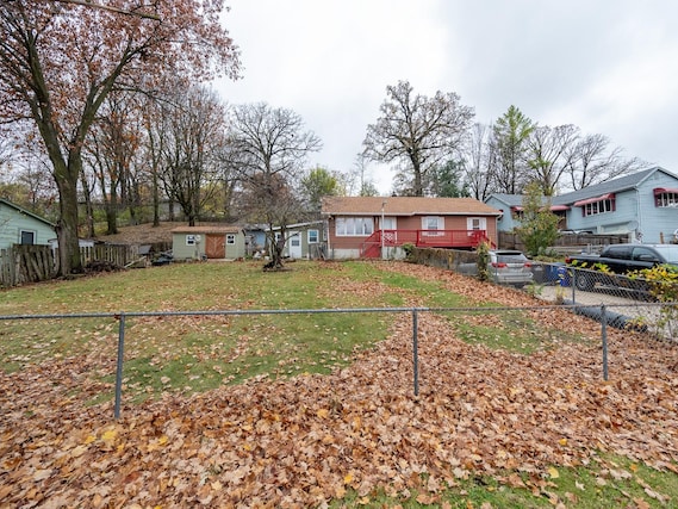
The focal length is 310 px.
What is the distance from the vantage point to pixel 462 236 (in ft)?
75.9

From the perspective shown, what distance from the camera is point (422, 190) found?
35055 millimetres

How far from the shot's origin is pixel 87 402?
4.38m

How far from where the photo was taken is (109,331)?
22.5ft

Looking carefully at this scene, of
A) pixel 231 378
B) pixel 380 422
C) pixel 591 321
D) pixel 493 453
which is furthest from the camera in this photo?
pixel 591 321

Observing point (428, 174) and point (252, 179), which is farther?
point (428, 174)

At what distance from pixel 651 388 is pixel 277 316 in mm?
6996

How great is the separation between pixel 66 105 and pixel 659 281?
21.7m

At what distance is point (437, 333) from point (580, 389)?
9.35 ft

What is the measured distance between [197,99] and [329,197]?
641 inches

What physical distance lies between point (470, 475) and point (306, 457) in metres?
1.57

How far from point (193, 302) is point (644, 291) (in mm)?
11710

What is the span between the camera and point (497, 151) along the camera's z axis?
127 feet

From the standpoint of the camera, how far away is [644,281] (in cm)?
691

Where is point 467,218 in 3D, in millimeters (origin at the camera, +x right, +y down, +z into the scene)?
(10590, -2939, 24938)

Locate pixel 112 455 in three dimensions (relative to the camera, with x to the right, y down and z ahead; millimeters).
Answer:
(-2287, 2042, 3260)

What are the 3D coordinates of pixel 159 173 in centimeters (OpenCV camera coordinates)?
(-1822, -827, 3248)

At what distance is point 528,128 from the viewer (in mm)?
35428

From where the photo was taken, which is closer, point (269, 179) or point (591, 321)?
point (591, 321)

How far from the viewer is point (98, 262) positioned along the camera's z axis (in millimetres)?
17178

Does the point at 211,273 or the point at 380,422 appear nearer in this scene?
the point at 380,422

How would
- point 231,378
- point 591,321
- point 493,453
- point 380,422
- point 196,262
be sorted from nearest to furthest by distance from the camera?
1. point 493,453
2. point 380,422
3. point 231,378
4. point 591,321
5. point 196,262

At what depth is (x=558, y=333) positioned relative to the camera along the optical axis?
6.95 meters
